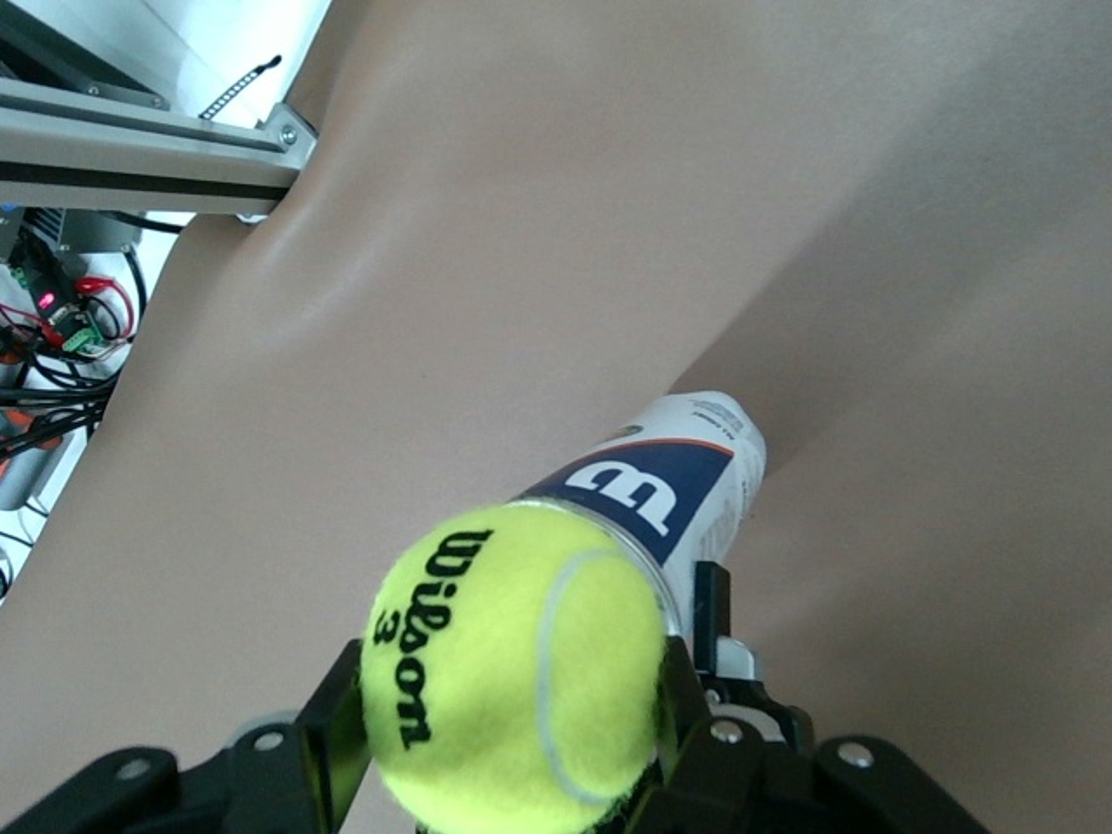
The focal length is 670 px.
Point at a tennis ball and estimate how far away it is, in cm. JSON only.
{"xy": [515, 642], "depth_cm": 11.8}
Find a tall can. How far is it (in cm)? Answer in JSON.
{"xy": [669, 485], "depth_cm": 23.1}
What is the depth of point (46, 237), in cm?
45.7
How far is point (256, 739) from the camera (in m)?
0.11
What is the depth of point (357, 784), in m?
0.13
